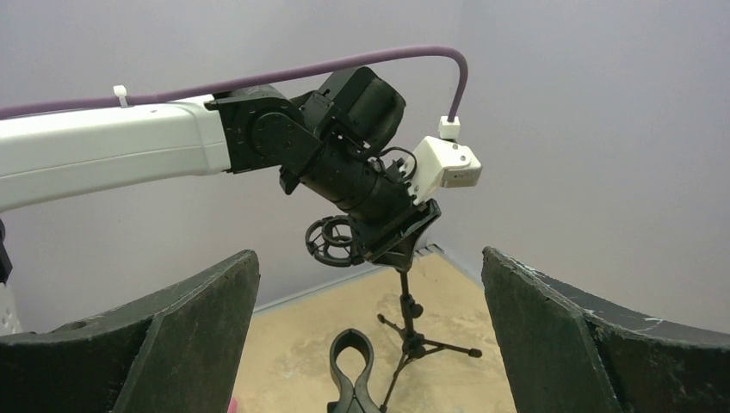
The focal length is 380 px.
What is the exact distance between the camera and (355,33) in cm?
65.4

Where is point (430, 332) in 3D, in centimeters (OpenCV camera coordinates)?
(11.3, 23.1, 71.4)

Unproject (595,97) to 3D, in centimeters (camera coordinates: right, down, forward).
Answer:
(34.2, -17.5, 56.7)

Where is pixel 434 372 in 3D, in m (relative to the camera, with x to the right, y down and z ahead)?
(0.107, 0.275, 0.639)

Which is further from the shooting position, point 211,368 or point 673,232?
point 673,232

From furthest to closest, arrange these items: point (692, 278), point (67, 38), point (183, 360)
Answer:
point (692, 278) > point (67, 38) > point (183, 360)

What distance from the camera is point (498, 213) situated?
78.4 cm

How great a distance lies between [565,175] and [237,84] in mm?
559

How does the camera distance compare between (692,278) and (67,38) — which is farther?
(692,278)

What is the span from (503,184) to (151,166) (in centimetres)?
64.9

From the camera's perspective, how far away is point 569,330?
3.34 inches

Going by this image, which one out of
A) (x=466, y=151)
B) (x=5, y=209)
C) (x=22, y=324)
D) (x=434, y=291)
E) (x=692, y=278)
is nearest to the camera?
(x=5, y=209)

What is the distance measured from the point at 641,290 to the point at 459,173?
42.5cm

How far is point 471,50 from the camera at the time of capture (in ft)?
2.444

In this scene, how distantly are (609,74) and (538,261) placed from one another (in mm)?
352

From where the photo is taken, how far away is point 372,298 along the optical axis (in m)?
0.792

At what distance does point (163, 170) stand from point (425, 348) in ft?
1.818

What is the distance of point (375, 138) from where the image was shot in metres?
0.342

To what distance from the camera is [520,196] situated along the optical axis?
28.65 inches

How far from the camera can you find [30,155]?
23.5 cm

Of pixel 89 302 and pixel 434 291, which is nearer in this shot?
pixel 89 302

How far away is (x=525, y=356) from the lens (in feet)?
0.353

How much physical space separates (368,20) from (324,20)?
83 mm
